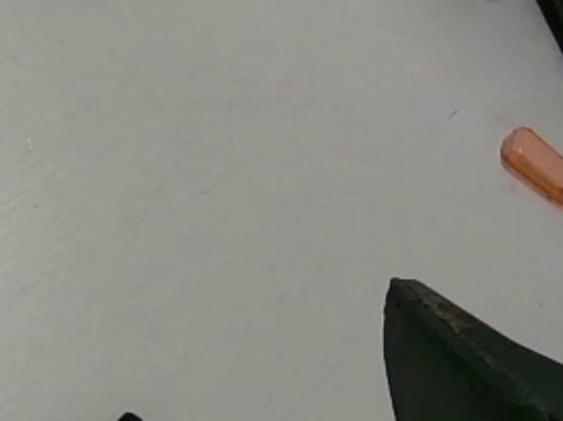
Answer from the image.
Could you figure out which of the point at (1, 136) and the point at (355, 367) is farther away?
point at (355, 367)
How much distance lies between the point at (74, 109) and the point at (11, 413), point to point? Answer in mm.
138
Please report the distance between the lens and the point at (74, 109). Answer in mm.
367
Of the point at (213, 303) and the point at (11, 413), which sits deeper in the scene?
point at (213, 303)
